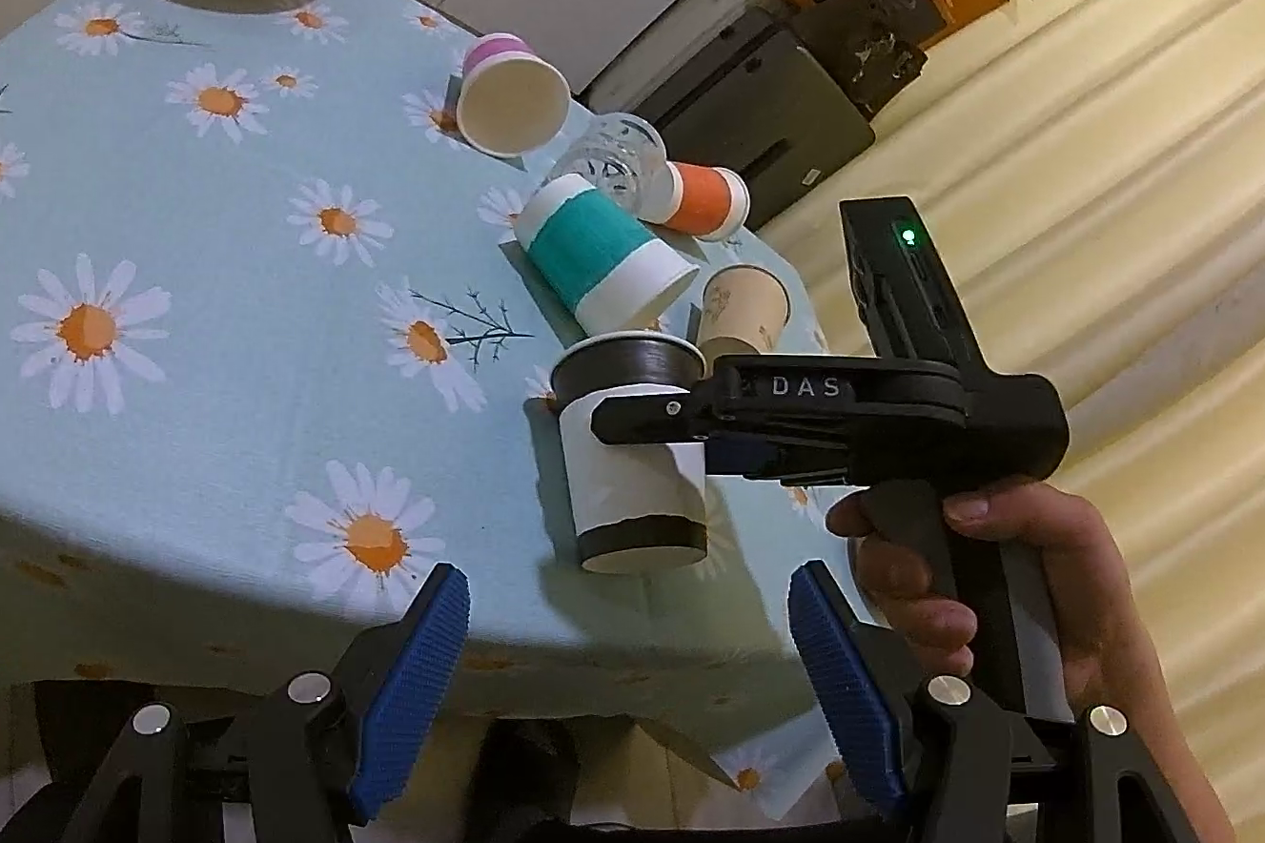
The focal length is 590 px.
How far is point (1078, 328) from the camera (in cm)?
82.5
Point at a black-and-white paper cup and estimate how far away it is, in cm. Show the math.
Position in the image: (638, 499)
Endpoints: (564, 452), (703, 452)
Apparent span = 703 - 564 = 139 px
Actual span ≈ 5.9 cm
Distance = focal length * actual span / apparent span = 590 * 5.9 / 139 = 25.0 cm
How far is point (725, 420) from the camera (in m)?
0.200
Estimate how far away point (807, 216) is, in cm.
134.6
